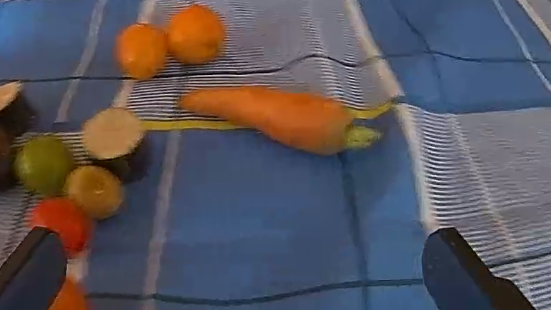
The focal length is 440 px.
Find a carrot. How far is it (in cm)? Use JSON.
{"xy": [297, 118], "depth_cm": 22.6}
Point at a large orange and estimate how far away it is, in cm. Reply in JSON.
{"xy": [194, 31], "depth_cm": 28.0}
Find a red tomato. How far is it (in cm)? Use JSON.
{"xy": [59, 215], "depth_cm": 18.7}
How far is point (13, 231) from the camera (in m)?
0.202
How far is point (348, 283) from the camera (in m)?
0.174
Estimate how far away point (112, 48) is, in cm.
31.5
